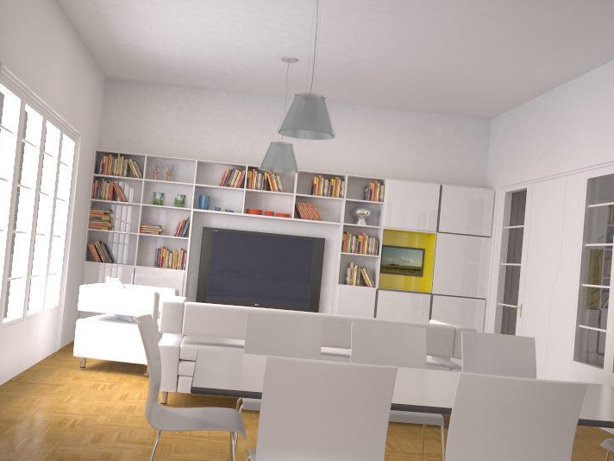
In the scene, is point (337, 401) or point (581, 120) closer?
point (337, 401)

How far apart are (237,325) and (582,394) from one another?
3.70m

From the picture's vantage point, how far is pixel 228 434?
5.40 meters

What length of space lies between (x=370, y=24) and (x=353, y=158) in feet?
12.0

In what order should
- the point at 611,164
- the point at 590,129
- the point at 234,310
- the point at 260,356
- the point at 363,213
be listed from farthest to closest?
the point at 363,213, the point at 590,129, the point at 611,164, the point at 234,310, the point at 260,356

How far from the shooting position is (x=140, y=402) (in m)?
6.18

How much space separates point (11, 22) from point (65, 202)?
3130 millimetres

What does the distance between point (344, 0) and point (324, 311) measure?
16.3 feet

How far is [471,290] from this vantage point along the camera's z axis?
34.1ft

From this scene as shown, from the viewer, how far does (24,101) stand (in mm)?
6218

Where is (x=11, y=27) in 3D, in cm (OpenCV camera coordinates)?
(-223, -154, 566)

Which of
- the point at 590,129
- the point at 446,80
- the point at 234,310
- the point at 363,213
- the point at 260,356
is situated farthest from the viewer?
the point at 363,213

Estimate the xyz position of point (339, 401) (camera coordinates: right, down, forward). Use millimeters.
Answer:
(115, 610, 2751)

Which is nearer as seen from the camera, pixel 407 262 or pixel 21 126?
pixel 21 126

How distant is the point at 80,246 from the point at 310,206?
3.04m

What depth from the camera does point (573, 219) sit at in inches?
321

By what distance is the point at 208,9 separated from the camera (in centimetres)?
702

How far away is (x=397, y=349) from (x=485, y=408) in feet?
6.58

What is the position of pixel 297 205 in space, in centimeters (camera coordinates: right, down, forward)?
(-12, -33, 1021)

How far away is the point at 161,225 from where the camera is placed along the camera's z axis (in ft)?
33.5

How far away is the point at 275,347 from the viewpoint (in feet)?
15.5

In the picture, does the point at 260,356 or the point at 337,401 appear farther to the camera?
the point at 260,356

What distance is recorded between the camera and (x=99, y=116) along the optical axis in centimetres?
998
